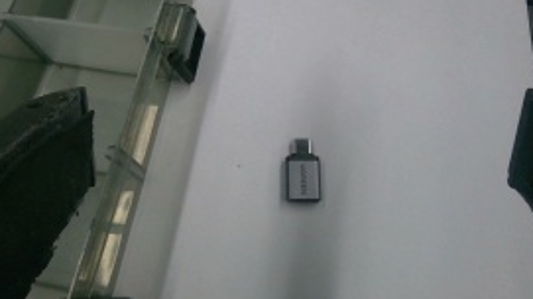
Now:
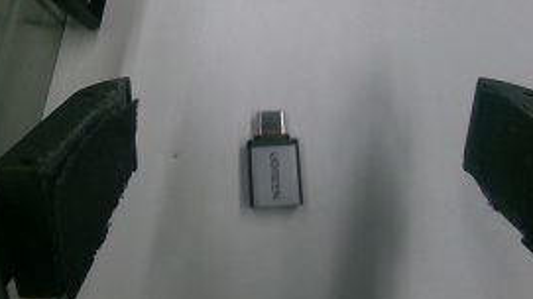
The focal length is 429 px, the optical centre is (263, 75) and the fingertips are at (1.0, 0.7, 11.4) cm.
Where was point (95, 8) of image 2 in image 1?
[192, 68]
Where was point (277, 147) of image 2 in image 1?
[305, 162]
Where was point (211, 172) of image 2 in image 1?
[262, 176]
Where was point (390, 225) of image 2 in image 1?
[380, 216]
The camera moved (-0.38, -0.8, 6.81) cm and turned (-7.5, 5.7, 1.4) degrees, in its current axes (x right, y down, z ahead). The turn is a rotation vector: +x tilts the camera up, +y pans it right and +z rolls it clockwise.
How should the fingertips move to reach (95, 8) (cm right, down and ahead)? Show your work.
Same point in image 1: (192, 68)
Lens distortion: small
With the camera's turn undone = (192, 68) rotated by (7.5, -5.7, -1.4) degrees = (145, 13)
Shift in x = 145 - 95 = 50 px
Pixels from centre = 145 - 263 = -118 px
Depth = (focal length * move right - pixels from centre * move ahead) / shift = (429 * (-0.38) - (-118) * 6.81) / 50 = (-163.02 - (-803.58)) / 50 = 640.56 / 50 = 12.8 cm
Right of the camera = (x - centre x) * depth / focal length = (95 - 263) * 12.8 / 429 = -5.0 cm
Down from the camera = (y - centre y) * depth / focal length = (8 - 75) * 12.8 / 429 = -2.0 cm
From the fingertips = (right, down, depth) - fingertips = (-5.0, -2.0, 12.8) - (1.0, 0.7, 11.4) = (-6.0, -2.7, 1.4) cm
Between the fingers? no
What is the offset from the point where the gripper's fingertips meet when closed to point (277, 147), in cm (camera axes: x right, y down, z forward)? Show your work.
Same point in image 1: (305, 162)
Lens distortion: small
With the camera's turn undone = (305, 162) rotated by (7.5, -5.7, -1.4) degrees = (263, 104)
Shift in y = 104 - 147 = -43 px
Pixels from centre = 104 - 75 = 29 px
Depth = (focal length * move down - pixels from centre * move ahead) / shift = (429 * (-0.8) - 29 * 6.81) / (-43) = (-343.2 - 197.49) / (-43) = -540.69 / (-43) = 12.6 cm
Right of the camera = (x - centre x) * depth / focal length = (277 - 263) * 12.6 / 429 = 0.4 cm
Down from the camera = (y - centre y) * depth / focal length = (147 - 75) * 12.6 / 429 = 2.1 cm
From the fingertips = (right, down, depth) - fingertips = (0.4, 2.1, 12.6) - (1.0, 0.7, 11.4) = (-0.6, 1.4, 1.2) cm
Between the fingers? maybe
